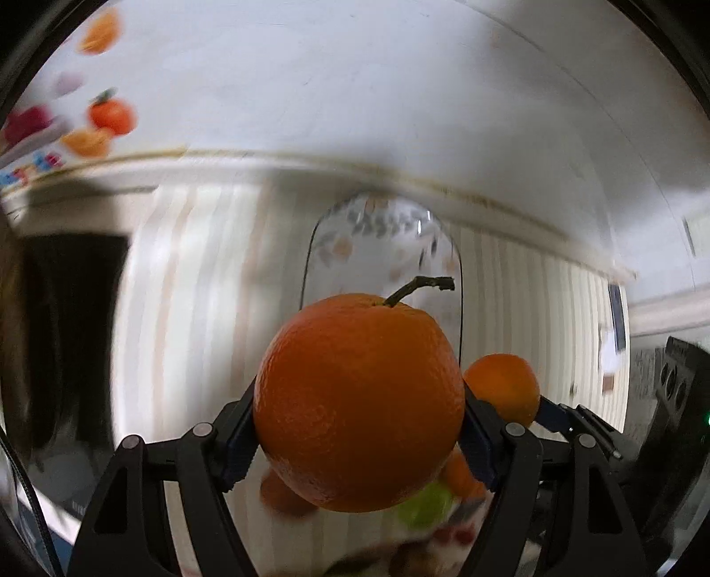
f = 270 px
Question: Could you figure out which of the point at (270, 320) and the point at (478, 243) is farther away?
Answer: the point at (478, 243)

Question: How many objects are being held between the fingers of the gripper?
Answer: One object is being held between the fingers of the gripper.

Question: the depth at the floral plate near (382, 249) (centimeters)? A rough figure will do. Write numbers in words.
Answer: twenty-seven centimetres

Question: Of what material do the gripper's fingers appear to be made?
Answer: Black plastic

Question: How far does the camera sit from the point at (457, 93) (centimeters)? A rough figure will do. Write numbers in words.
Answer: fourteen centimetres

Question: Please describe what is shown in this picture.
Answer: A black gripper holds a large orange fruit with a short stem above a striped surface, on which a pale item with a floral pattern and other blurred, fruit-like shapes are visible.

